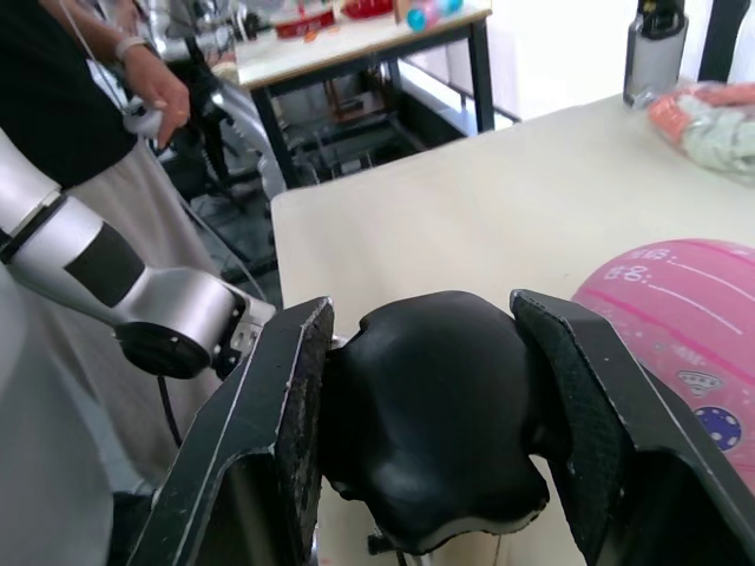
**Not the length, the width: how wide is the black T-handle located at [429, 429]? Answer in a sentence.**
The estimated width of the black T-handle located at [429, 429] is 4.0 centimetres.

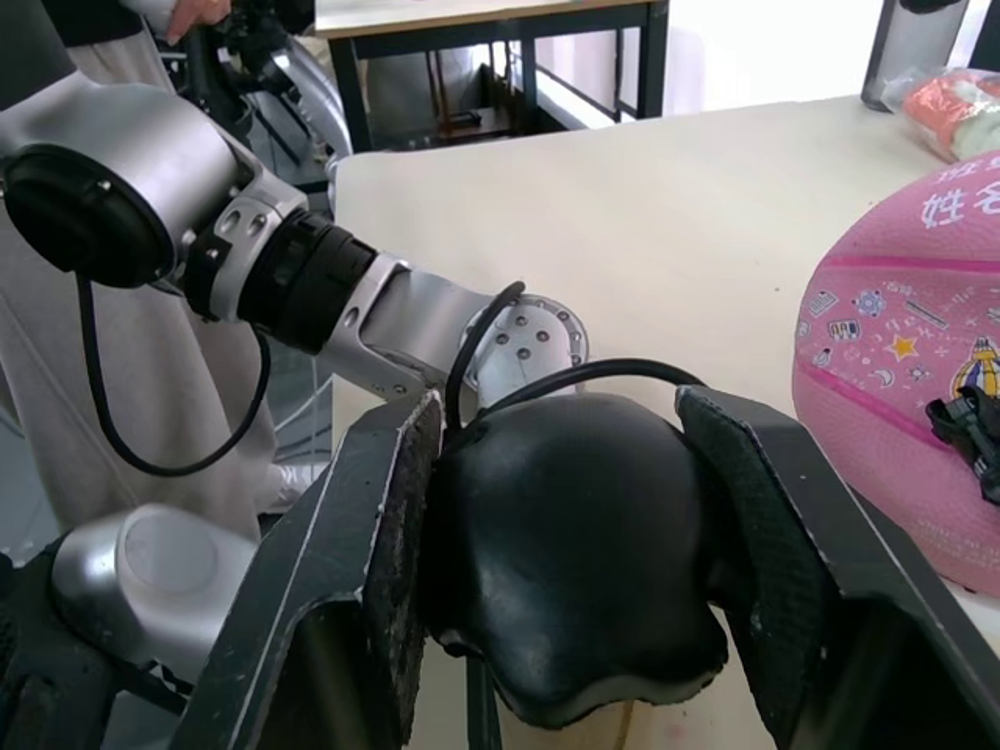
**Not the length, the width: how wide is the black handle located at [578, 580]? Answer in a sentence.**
The estimated width of the black handle located at [578, 580] is 3.6 centimetres.

